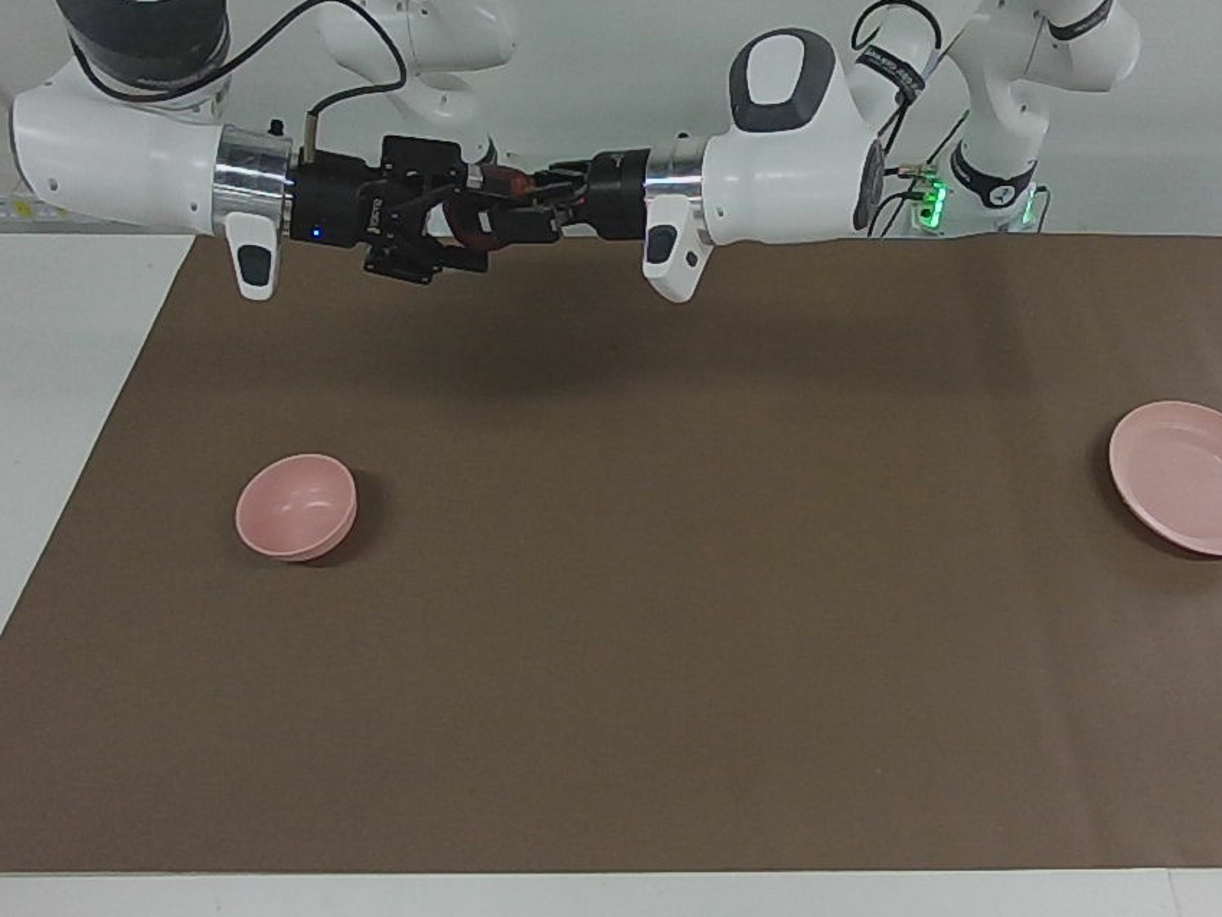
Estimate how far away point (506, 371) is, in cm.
110.6
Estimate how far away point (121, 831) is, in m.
0.790
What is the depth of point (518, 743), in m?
0.840
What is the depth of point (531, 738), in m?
0.841
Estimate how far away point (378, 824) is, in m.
0.796
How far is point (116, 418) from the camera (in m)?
1.049
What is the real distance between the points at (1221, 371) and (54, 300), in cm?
150.8
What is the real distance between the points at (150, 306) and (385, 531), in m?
0.498
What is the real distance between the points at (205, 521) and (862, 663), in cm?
72.5
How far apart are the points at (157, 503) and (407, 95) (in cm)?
59.4
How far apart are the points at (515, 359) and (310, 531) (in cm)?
31.1
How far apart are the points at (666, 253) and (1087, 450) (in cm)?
61.6
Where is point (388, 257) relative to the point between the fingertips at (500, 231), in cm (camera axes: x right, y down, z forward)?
-9.8, 2.2, 0.1
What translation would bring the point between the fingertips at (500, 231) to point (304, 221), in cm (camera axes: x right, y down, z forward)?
-13.0, 0.9, -9.0
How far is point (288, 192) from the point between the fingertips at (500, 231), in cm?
17.0
